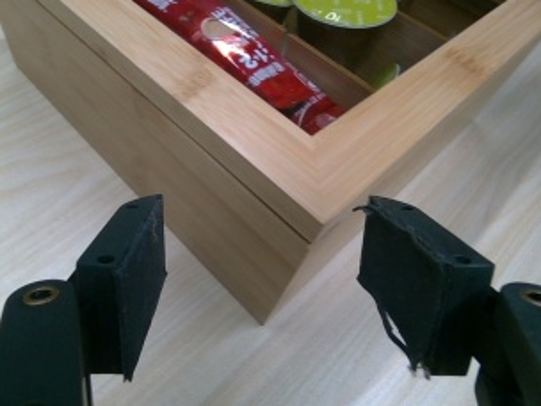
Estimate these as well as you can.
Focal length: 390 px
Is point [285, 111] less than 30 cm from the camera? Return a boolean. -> true
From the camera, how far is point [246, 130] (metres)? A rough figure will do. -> 0.12 m
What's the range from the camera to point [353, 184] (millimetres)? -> 119 mm
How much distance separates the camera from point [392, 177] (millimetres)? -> 158 mm
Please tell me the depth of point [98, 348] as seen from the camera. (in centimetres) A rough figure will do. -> 7 cm
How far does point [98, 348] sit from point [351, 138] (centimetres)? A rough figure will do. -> 10 cm
